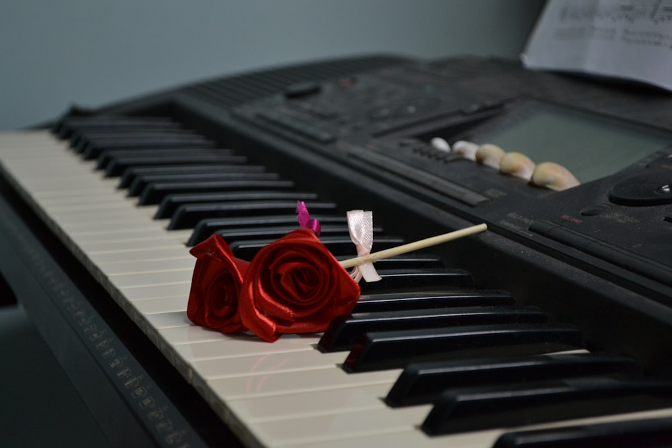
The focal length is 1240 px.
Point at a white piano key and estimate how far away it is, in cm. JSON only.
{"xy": [294, 383], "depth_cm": 34.1}
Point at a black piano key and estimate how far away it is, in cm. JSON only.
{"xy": [500, 373], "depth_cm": 33.8}
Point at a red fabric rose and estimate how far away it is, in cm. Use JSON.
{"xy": [295, 288], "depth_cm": 36.1}
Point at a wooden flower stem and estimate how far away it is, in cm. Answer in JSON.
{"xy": [414, 246], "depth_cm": 40.1}
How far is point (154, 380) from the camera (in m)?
0.392
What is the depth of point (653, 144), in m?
0.466
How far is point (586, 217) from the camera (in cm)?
41.1
